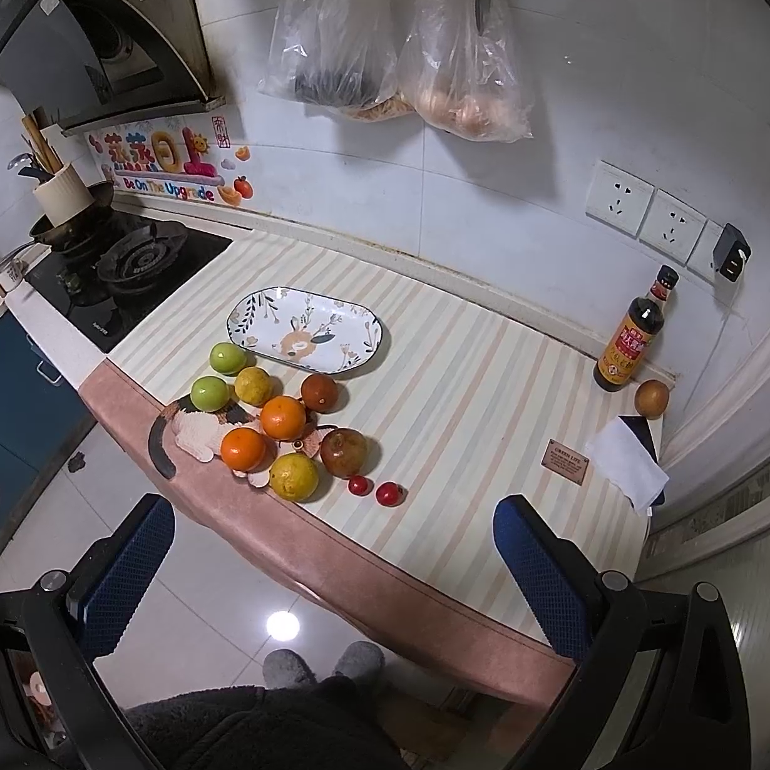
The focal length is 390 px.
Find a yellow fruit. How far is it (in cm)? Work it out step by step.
Pixel: (292, 474)
Endpoints: (276, 459), (311, 493)
Apparent span = sqrt((311 - 276)**2 + (493 - 459)**2) = 49 px
Actual span ~ 6.1 cm
Depth = focal length * actual span / apparent span = 390 * 6.1 / 49 = 48.6 cm
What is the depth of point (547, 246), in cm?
52.0
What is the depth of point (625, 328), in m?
0.46
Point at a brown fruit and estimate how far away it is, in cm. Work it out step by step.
Pixel: (343, 449)
Endpoints: (335, 476), (350, 430)
Apparent span = sqrt((350 - 335)**2 + (476 - 430)**2) = 48 px
Actual span ~ 6.3 cm
Depth = focal length * actual span / apparent span = 390 * 6.3 / 48 = 51.2 cm
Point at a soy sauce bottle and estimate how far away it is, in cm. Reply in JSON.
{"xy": [643, 322], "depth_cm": 42.6}
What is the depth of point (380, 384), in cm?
60.3
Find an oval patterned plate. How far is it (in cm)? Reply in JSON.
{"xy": [316, 333], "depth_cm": 66.5}
